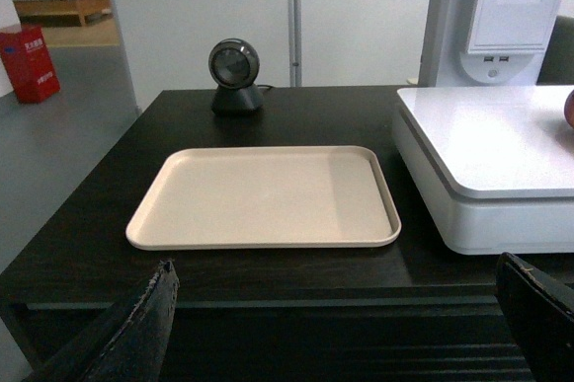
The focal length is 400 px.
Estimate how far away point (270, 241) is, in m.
0.432
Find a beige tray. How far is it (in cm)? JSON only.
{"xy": [231, 197], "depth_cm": 50.5}
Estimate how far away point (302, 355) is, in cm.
39.5
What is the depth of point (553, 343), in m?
0.074
